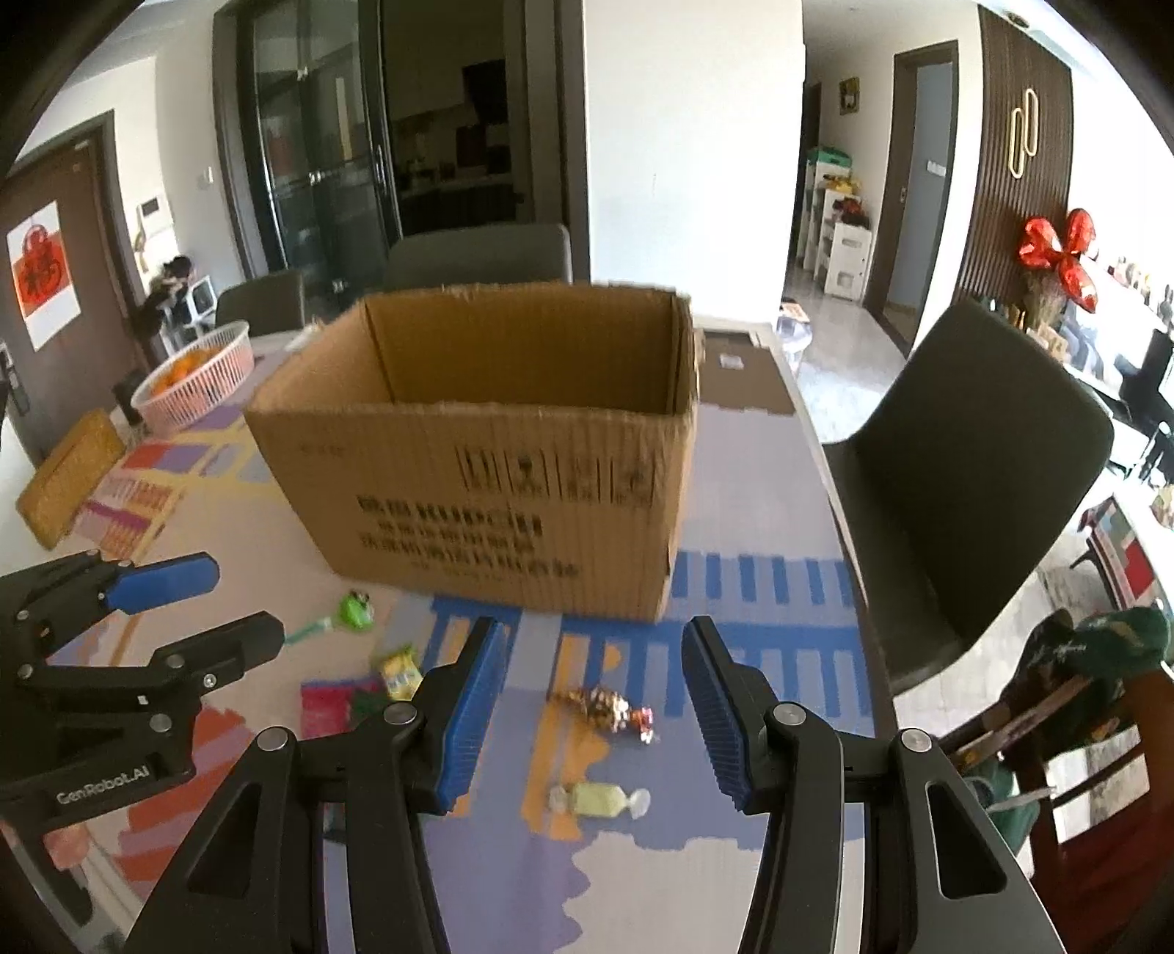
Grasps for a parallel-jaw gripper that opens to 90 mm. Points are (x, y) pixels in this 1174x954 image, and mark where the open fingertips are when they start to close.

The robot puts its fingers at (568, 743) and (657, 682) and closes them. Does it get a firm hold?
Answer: No

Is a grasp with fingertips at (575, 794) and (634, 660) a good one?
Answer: No

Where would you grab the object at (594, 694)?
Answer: [[545, 688], [679, 743]]

